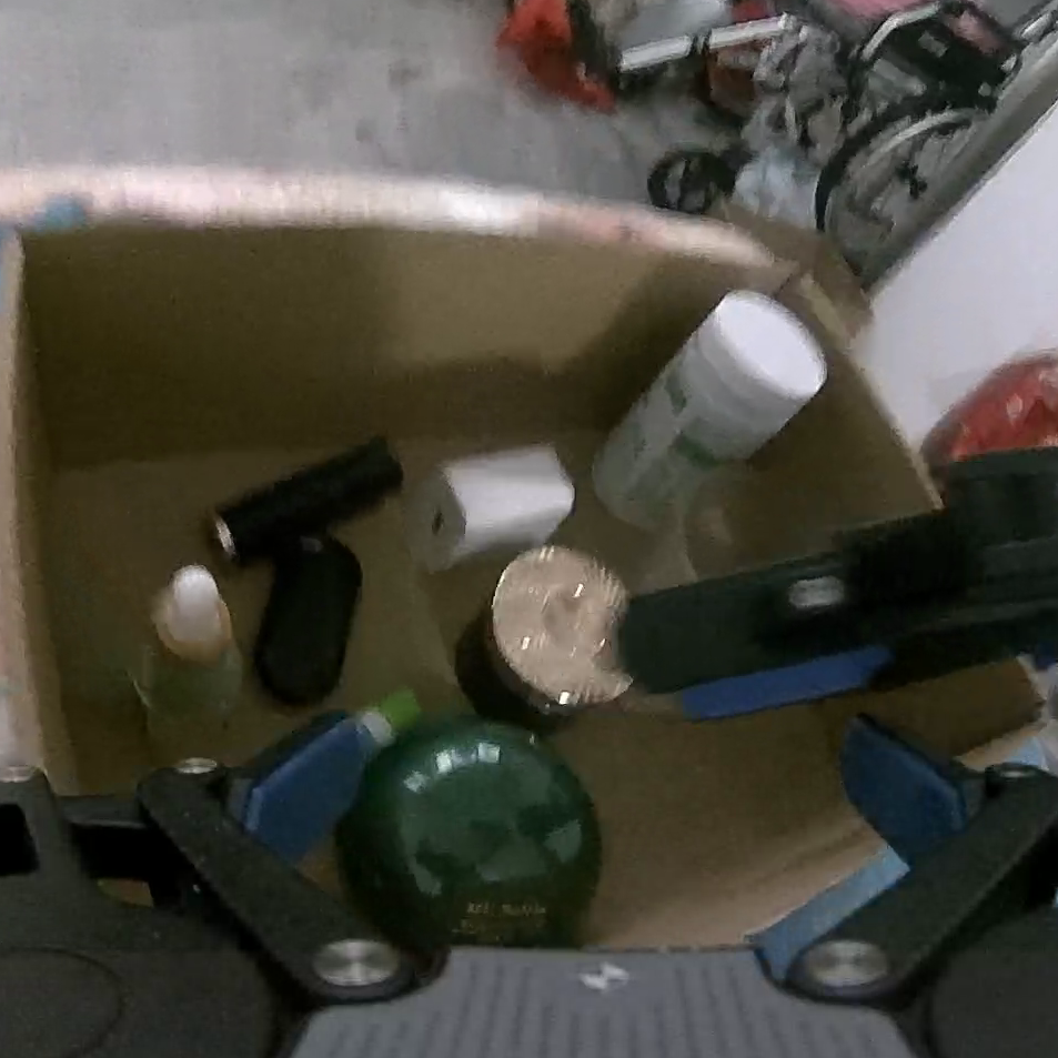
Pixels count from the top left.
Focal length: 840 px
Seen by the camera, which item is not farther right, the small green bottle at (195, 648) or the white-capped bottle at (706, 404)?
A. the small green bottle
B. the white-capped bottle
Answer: A.
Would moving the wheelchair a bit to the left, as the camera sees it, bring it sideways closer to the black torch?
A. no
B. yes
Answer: B.
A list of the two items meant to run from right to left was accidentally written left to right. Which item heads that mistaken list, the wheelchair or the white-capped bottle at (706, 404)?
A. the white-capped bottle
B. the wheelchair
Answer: A.
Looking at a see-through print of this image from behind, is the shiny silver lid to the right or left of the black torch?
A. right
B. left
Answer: B.
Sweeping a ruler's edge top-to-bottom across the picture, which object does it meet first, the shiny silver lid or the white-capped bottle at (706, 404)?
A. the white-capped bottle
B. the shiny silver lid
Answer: A.
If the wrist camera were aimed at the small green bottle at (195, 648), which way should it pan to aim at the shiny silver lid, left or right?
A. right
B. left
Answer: A.
